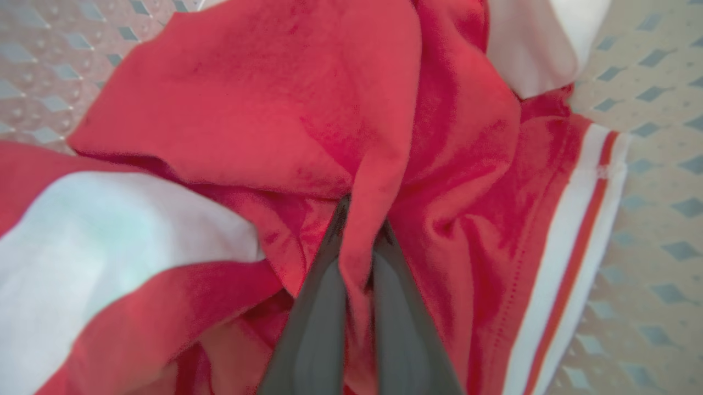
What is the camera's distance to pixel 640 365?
8.2cm

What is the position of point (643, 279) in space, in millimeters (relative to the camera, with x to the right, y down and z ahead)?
(101, 31, 88)

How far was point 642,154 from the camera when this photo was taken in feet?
0.31

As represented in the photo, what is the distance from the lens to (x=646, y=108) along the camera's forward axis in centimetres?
9.6

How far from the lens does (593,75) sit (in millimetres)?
115

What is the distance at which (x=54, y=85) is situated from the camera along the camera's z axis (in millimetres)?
82

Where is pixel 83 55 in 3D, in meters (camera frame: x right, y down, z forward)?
(-0.093, -0.047, 0.088)

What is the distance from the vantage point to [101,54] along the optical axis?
9.4cm

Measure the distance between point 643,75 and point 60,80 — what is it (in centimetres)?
20.9

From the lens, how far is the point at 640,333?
8.4 centimetres

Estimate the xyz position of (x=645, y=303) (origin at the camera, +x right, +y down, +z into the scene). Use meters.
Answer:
(0.099, 0.039, 0.086)

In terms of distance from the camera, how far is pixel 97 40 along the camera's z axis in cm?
9.1

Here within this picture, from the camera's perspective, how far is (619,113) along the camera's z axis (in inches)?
4.17
